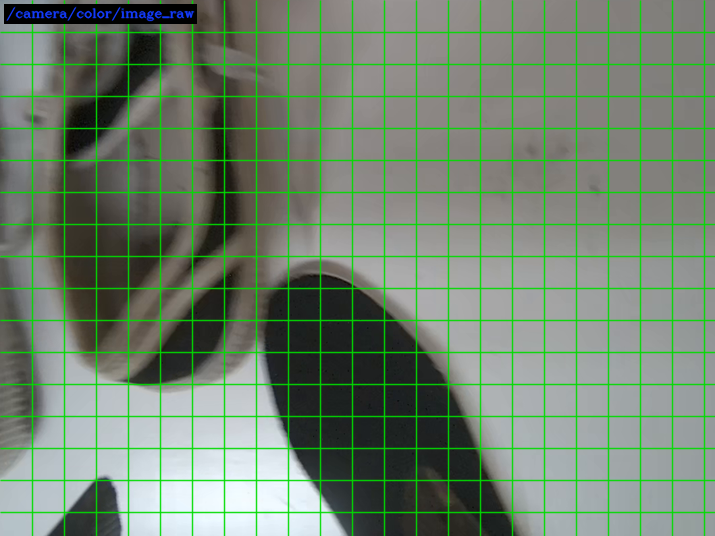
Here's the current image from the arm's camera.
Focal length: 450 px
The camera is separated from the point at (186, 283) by 16.6 centimetres.
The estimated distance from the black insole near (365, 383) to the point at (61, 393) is 17.0 centimetres.
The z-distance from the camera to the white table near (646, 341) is 23.8 centimetres.
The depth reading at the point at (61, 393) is 23.0 centimetres.
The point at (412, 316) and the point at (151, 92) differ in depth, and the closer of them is the point at (151, 92).
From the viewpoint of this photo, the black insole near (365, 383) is 22.8 centimetres away.
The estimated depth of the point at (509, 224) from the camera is 23.7 centimetres.
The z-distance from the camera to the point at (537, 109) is 23.8 centimetres.
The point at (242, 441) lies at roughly 23.4 centimetres from the camera.
